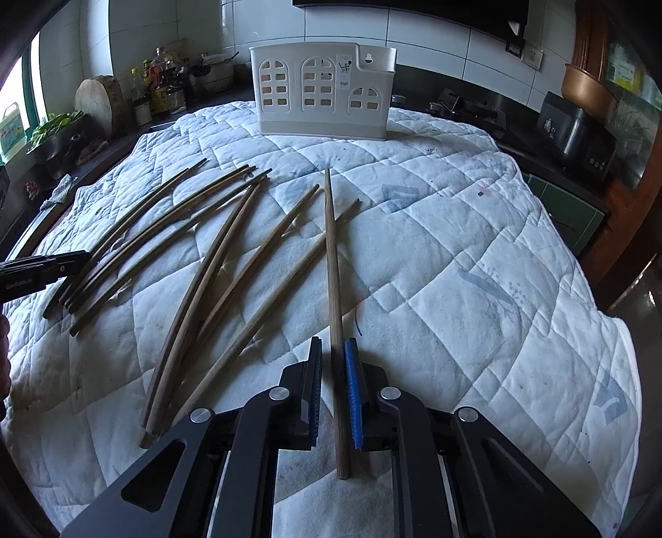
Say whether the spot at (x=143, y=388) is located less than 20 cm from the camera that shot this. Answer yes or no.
Yes

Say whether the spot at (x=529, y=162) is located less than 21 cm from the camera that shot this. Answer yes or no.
No

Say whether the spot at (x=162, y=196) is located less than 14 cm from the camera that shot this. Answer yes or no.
No

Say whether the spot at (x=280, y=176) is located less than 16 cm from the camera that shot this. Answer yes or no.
No

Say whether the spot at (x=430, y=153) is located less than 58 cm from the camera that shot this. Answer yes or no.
Yes

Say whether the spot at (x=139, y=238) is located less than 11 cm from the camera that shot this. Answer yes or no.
No

